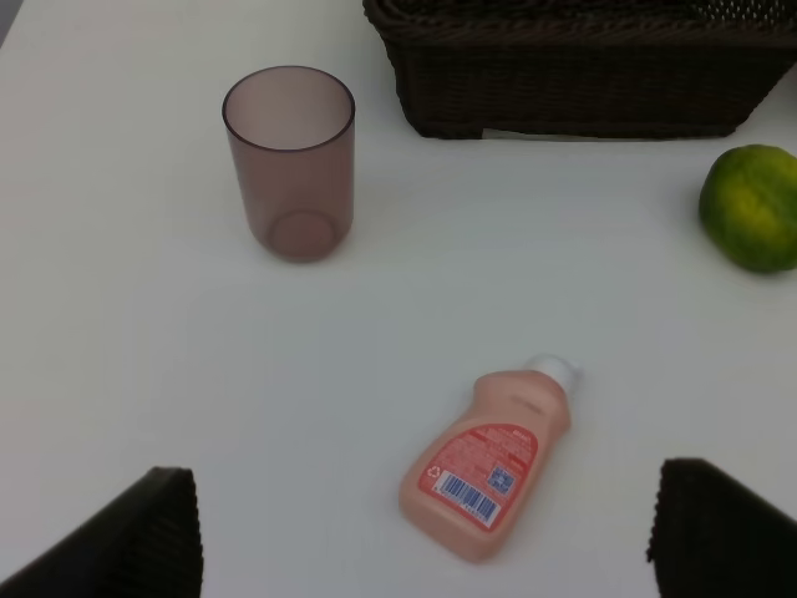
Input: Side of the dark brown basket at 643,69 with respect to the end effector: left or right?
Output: Right
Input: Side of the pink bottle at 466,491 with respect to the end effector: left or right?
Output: Right
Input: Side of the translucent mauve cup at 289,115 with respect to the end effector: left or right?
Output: Left
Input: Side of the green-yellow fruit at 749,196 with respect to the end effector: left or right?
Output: Right
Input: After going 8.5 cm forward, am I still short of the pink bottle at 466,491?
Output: Yes
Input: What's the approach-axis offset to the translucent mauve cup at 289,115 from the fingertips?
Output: About 0.343 m
